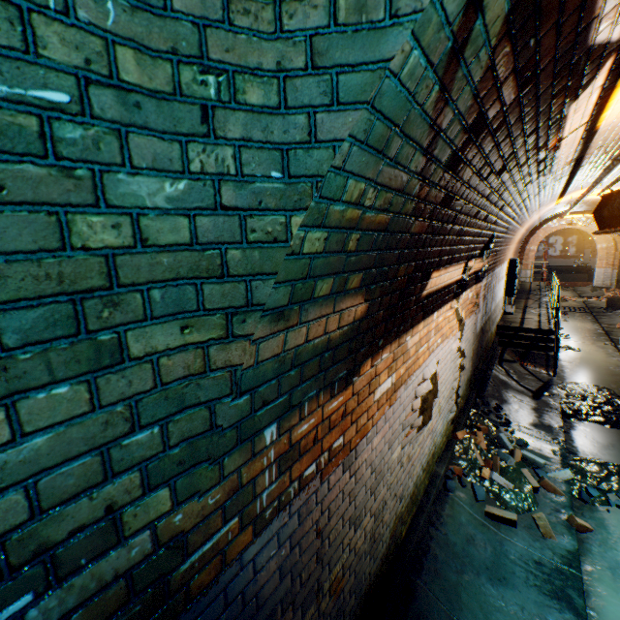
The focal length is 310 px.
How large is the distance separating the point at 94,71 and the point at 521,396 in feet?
27.0

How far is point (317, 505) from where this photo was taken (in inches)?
63.1

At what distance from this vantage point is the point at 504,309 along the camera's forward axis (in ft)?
35.9

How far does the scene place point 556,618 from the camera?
110 inches

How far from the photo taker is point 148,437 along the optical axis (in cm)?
83

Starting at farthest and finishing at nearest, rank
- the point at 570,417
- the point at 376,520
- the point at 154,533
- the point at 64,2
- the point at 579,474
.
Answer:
1. the point at 570,417
2. the point at 579,474
3. the point at 376,520
4. the point at 154,533
5. the point at 64,2

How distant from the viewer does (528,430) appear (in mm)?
5535

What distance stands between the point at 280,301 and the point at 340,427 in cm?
98

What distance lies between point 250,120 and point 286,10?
298mm

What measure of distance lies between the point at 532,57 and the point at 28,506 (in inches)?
91.5

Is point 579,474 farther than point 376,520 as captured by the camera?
Yes

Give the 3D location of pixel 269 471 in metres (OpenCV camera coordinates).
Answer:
(-0.16, 0.64, 1.24)

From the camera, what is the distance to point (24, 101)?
600 millimetres

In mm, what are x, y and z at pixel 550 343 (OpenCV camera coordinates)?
(6728, 934, 8664)

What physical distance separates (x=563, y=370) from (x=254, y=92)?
10.6m

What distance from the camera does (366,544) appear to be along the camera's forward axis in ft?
7.38

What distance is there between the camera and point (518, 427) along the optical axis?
18.3 ft

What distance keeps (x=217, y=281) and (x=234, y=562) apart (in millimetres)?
1053

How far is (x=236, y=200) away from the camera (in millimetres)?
881

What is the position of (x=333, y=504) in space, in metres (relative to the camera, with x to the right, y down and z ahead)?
(0.13, 1.10, 1.76)

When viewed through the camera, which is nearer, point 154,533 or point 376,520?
point 154,533

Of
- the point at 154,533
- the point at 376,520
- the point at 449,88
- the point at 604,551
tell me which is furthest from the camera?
the point at 604,551

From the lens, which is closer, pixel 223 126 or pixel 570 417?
pixel 223 126
